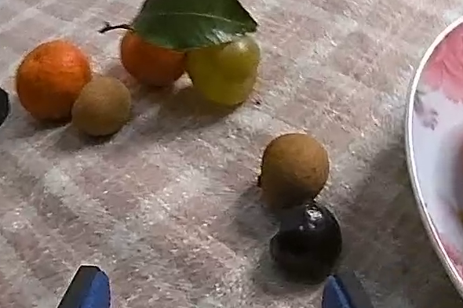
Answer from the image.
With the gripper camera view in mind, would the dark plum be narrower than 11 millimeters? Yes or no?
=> No.
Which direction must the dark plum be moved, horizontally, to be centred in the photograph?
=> Left.
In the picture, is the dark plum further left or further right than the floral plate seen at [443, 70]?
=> Left.
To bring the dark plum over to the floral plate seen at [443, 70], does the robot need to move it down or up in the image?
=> Up.
